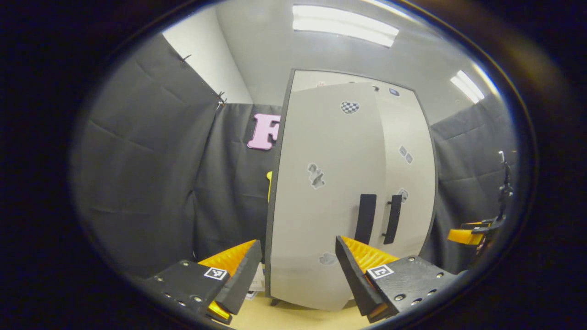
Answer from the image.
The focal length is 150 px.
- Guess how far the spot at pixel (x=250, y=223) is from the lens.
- 868mm, roughly.
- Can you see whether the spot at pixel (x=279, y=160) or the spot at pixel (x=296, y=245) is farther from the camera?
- The farther one is the spot at pixel (x=279, y=160).
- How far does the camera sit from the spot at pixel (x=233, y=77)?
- Somewhere near 1716mm.
